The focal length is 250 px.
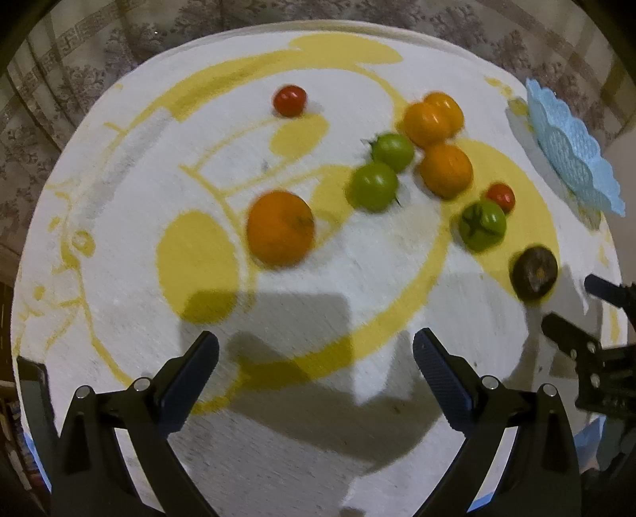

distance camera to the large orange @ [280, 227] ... 11.7 cm
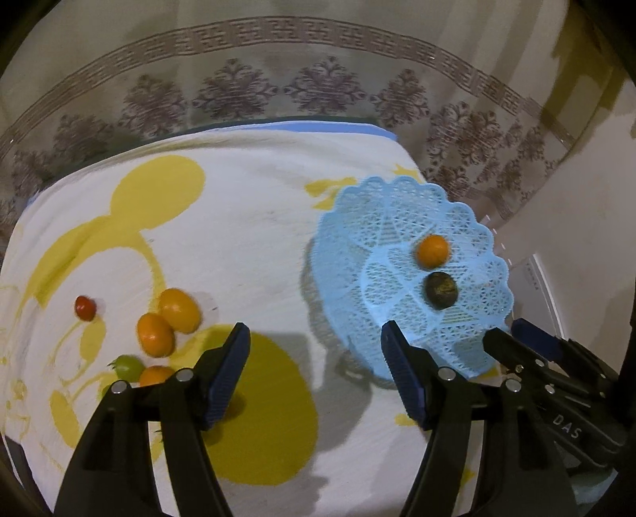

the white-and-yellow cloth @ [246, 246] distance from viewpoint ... 24.5 cm
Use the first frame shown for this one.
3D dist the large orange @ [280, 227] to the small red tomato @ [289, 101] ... 11.7 cm
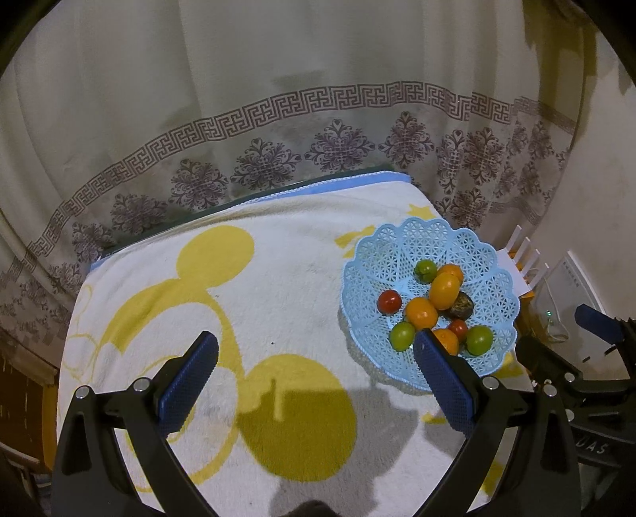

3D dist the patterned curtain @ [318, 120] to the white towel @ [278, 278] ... 30.4 cm
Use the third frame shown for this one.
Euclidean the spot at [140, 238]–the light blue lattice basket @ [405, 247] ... 58.7 cm
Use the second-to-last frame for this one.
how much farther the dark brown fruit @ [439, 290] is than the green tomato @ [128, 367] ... 6.6 cm
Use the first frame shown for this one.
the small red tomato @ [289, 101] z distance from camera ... 15.9 cm
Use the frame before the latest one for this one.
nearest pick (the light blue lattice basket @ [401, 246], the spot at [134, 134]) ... the light blue lattice basket @ [401, 246]
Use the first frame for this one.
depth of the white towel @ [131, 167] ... 14.7 cm
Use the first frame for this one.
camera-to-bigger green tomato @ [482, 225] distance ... 12.8 cm
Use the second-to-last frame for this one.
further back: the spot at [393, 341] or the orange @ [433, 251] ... the orange @ [433, 251]
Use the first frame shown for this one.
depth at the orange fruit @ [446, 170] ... 13.9 cm
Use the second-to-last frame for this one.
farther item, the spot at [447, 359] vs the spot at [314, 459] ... the spot at [447, 359]
